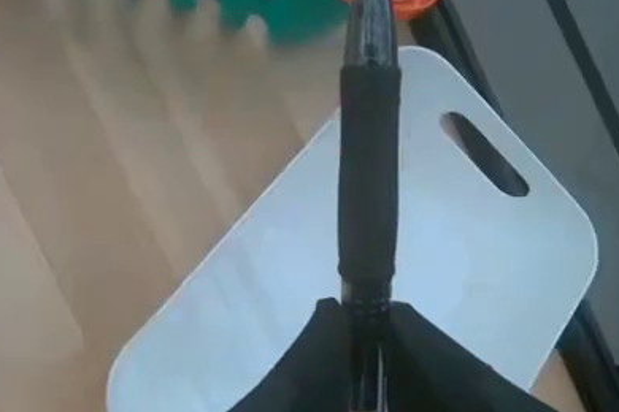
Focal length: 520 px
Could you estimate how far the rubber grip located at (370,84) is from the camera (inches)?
It's about 3.1 inches away.
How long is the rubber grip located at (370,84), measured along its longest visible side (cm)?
About 3.5 centimetres, I think.
